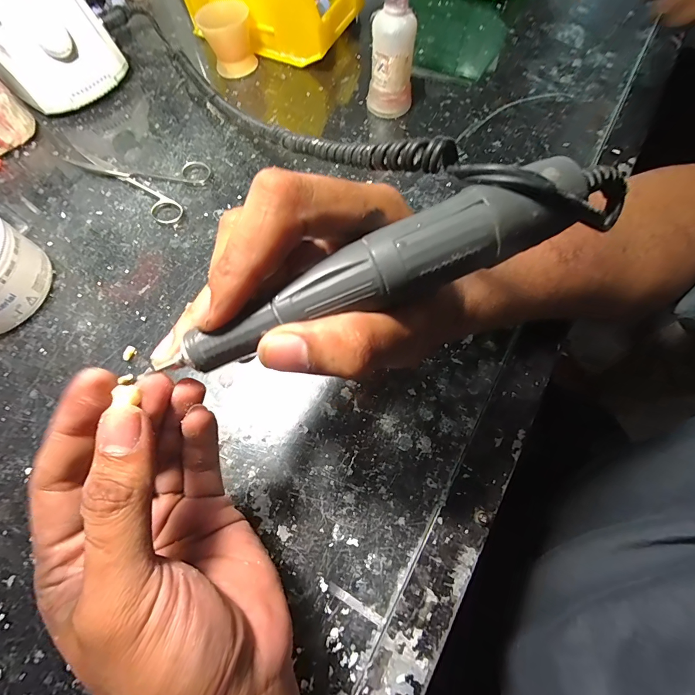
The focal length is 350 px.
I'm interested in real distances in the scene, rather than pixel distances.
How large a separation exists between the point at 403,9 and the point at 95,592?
0.400 meters

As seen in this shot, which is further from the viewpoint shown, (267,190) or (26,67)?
(26,67)

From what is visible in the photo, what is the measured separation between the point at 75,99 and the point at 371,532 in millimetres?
473

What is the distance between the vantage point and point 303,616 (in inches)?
7.86

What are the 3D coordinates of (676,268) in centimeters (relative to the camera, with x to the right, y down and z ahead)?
(20.0, -4.8, 21.3)

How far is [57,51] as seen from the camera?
0.321 metres

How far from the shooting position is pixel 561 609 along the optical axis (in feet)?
0.859

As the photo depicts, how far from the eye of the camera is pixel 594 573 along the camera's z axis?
0.254m

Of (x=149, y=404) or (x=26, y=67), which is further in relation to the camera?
(x=26, y=67)

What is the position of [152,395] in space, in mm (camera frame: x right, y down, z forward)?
(-74, 18, 133)

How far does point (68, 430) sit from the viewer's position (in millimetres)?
133

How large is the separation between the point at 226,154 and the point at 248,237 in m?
0.288

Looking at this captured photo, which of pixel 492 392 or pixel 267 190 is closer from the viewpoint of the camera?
pixel 267 190

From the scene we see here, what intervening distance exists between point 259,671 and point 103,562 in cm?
7.4

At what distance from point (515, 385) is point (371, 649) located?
0.184 m

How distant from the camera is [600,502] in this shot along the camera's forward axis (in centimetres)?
29.2

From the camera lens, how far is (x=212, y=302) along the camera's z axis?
0.363 ft

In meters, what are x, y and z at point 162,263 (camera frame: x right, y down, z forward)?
(-0.154, -0.070, 0.291)

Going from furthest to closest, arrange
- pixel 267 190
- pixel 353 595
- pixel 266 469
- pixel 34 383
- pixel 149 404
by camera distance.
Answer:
1. pixel 34 383
2. pixel 266 469
3. pixel 353 595
4. pixel 149 404
5. pixel 267 190

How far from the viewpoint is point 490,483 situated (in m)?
0.225

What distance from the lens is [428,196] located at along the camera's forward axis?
1.013 feet

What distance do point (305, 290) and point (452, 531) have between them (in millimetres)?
183

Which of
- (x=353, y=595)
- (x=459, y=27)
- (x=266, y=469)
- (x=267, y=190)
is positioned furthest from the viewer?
(x=459, y=27)
